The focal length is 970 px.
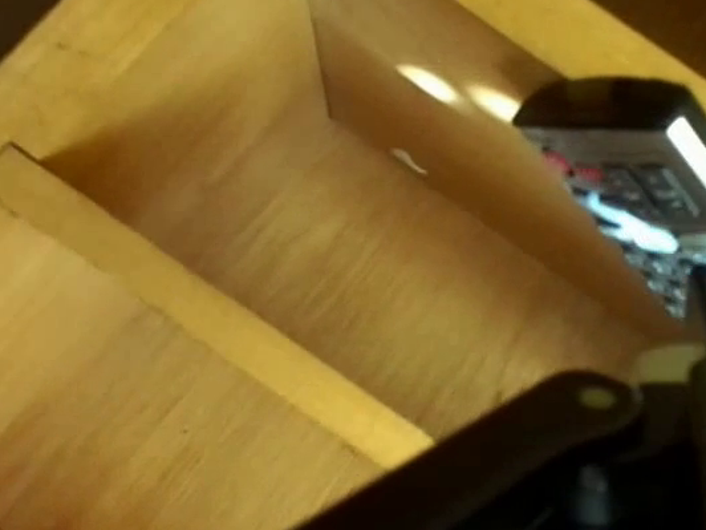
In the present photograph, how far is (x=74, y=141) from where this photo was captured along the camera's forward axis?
19.9 centimetres

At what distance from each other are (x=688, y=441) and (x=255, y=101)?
0.182m

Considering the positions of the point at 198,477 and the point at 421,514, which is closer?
the point at 421,514

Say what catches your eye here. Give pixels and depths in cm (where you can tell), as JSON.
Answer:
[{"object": "remote controller", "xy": [684, 201]}, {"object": "shelf", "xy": [224, 332], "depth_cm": 18.7}]

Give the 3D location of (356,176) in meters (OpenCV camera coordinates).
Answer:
(0.002, -0.030, 0.338)

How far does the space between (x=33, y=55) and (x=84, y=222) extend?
0.111 ft

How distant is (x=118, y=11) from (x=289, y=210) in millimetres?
143

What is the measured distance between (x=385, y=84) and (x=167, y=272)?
4.25 inches

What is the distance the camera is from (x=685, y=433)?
0.117 meters

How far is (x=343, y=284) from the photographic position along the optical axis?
0.332 metres

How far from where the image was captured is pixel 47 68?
0.197 meters

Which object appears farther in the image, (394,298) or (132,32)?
(394,298)

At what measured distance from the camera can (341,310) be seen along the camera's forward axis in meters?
0.330

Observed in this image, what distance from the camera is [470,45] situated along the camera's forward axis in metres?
0.213

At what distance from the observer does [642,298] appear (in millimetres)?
287

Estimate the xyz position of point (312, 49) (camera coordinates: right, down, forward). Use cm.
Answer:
(-1.1, -6.1, 28.1)

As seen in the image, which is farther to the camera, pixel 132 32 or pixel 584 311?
pixel 584 311

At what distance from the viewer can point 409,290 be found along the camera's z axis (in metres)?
0.330
